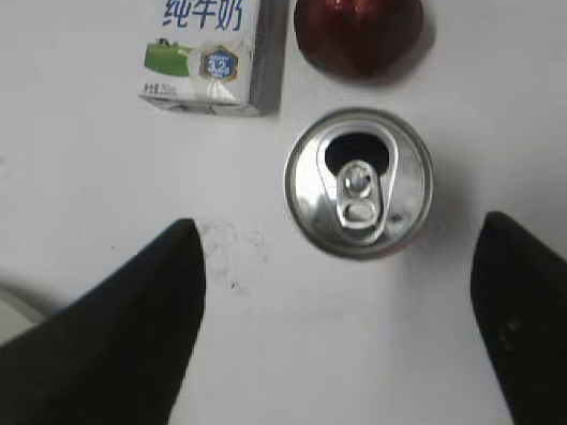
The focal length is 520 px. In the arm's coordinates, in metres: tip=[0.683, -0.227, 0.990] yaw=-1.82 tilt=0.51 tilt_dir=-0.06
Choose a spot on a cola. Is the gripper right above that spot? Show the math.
Cola: at (358, 181)
Going straight down, the gripper lands at: (354, 237)
Error right in the picture ~ 0.001 m
Error up in the picture ~ 0.019 m
Picture right, in the arm's axes = (cos(yaw), sin(yaw)) = (cos(-1.82), sin(-1.82)) = (-0.247, -0.969)
Picture up, in the arm's axes = (-sin(yaw), cos(yaw)) = (0.969, -0.247)
Move = error right * picture right + error up * picture up = 0.001 * (-0.247, -0.969) + 0.019 * (0.969, -0.247) = (0.018, -0.006) m
New position = tip + move = (0.683, -0.227) + (0.018, -0.006) = (0.701, -0.233) m
Distance to move = sqrt(0.018**2 + (-0.006)**2) = 0.019 m
Lined up (within 0.02 m)? 0.019 < 0.02, so yes
